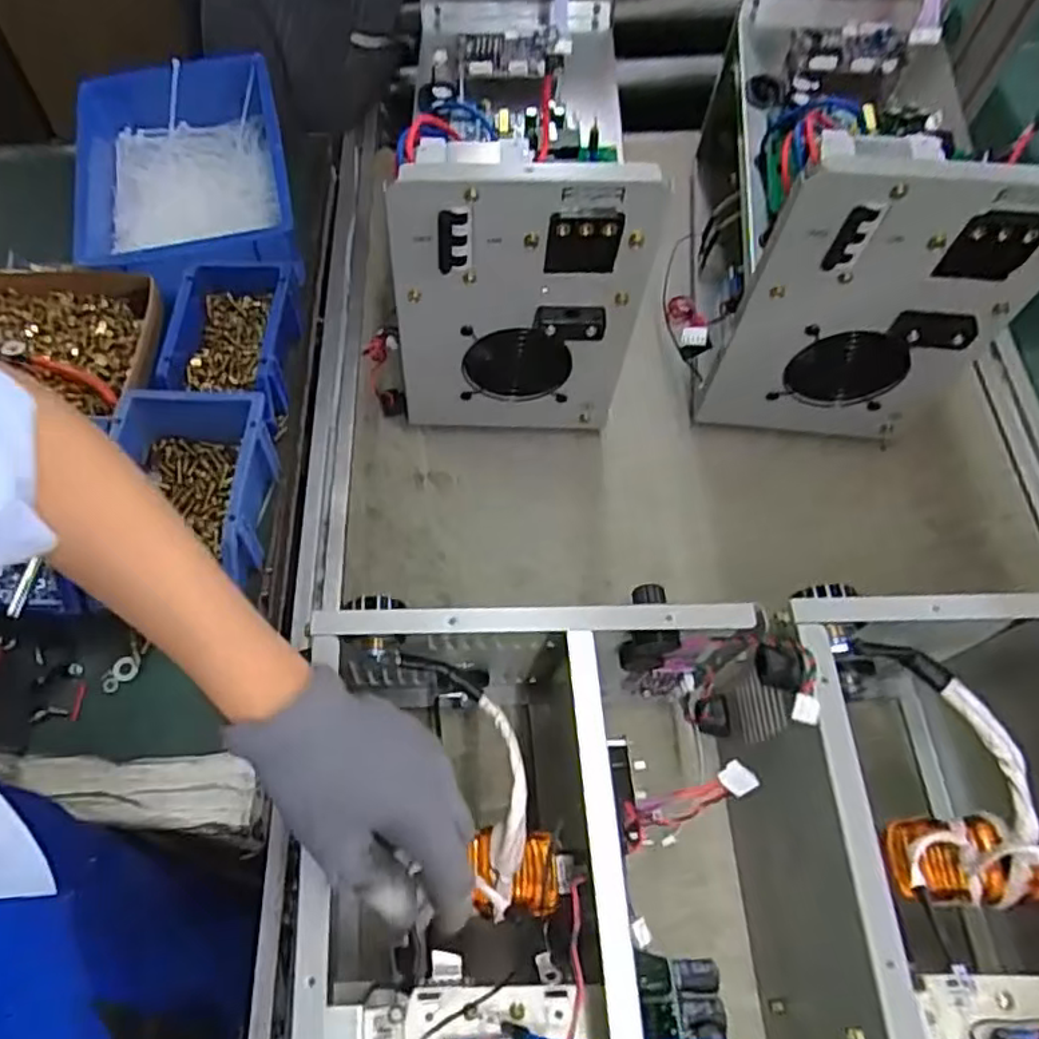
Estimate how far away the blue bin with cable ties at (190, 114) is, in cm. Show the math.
Edges: (172, 61), (171, 289)
Actual span ≈ 24.3 cm
Apparent span = √((172 - 171)² + (289 - 61)²) = 228 px
Focal length ≈ 740 px
Distance from the camera = focal length × actual span / apparent span = 740 × 24.3 / 228 = 78.9 cm
